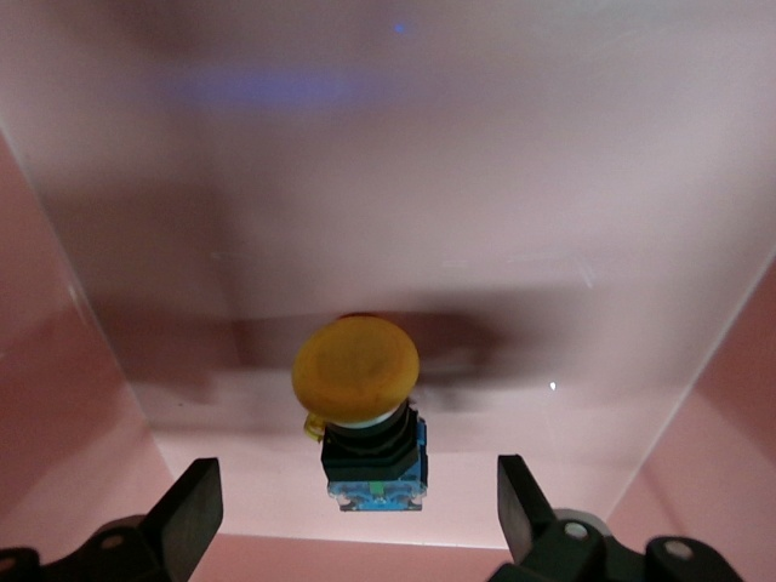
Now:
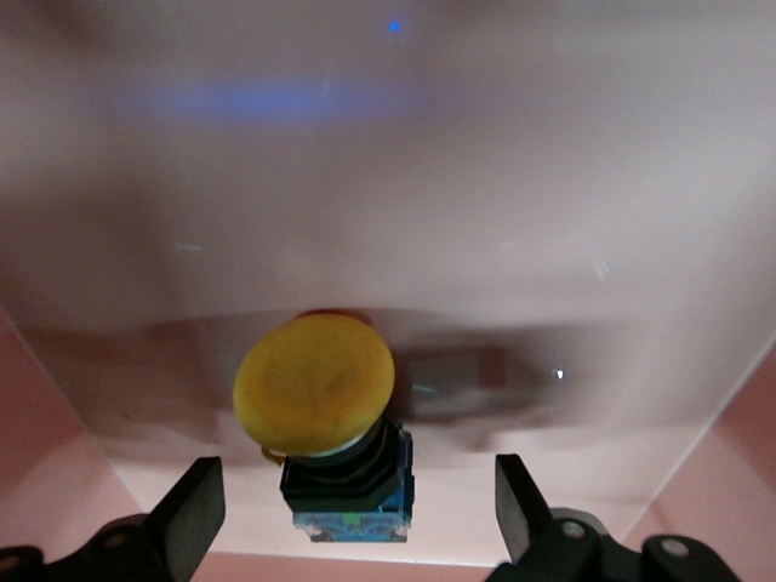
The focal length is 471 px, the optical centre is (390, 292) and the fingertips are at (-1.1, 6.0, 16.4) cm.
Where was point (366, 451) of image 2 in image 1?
[393, 426]
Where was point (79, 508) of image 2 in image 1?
[118, 481]
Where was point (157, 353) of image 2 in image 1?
[214, 343]
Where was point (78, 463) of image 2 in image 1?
[123, 437]
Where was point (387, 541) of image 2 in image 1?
[405, 510]
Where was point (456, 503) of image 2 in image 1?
[462, 485]
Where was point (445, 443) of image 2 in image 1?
[454, 428]
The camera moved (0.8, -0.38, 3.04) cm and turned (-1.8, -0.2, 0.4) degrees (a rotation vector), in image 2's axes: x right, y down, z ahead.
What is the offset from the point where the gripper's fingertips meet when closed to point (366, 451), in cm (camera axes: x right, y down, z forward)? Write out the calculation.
In image 1: (393, 426)
Lens distortion: small
Corrected for the turn = (393, 426) rotated by (1.8, 0.2, -0.4) degrees = (395, 410)
Disparity in y = 410 - 451 = -41 px
Pixels from centre = 410 - 292 = 118 px
Depth = (focal length * move down - pixels from centre * move ahead) / disparity = (471 * (-0.38) - 118 * 3.04) / (-41) = (-178.98 - 358.72) / (-41) = -537.7 / (-41) = 13.1 cm
Right of the camera = (x - centre x) * depth / focal length = (366 - 390) * 13.1 / 471 = -0.7 cm
Down from the camera = (y - centre y) * depth / focal length = (451 - 292) * 13.1 / 471 = 4.4 cm
Offset = (right, down, depth) - fingertips = (-0.7, 4.4, 13.1) - (-1.1, 6.0, 16.4) = (0.4, -1.6, -3.3) cm
Between the fingers? no
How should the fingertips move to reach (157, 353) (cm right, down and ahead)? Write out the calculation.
In image 1: (214, 343)
Lens distortion: small
Corrected for the turn = (214, 343) rotated by (1.8, 0.2, -0.4) degrees = (217, 329)
Disparity in x = 217 - 157 = 60 px
Pixels from centre = 217 - 390 = -173 px
Depth = (focal length * move right - pixels from centre * move ahead) / disparity = (471 * 0.8 - (-173) * 3.04) / 60 = (376.8 - (-525.92)) / 60 = 902.72 / 60 = 15.0 cm
Right of the camera = (x - centre x) * depth / focal length = (157 - 390) * 15.0 / 471 = -7.4 cm
Down from the camera = (y - centre y) * depth / focal length = (353 - 292) * 15.0 / 471 = 1.9 cm
Offset = (right, down, depth) - fingertips = (-7.4, 1.9, 15.0) - (-1.1, 6.0, 16.4) = (-6.3, -4.1, -1.4) cm
Between the fingers? no
